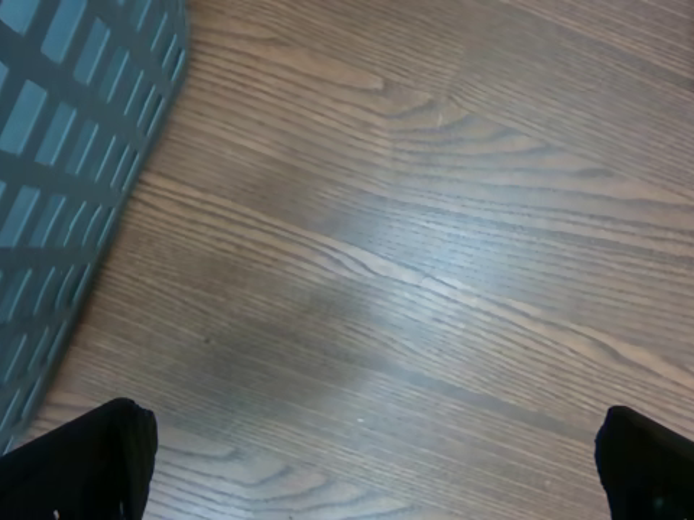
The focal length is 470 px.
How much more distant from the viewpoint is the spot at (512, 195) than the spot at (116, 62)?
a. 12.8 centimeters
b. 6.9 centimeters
a

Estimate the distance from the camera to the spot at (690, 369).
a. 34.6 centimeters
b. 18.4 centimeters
a

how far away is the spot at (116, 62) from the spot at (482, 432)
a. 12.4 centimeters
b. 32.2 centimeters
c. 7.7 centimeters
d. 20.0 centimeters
b

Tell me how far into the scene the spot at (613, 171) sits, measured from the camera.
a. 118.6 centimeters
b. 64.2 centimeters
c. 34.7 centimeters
c

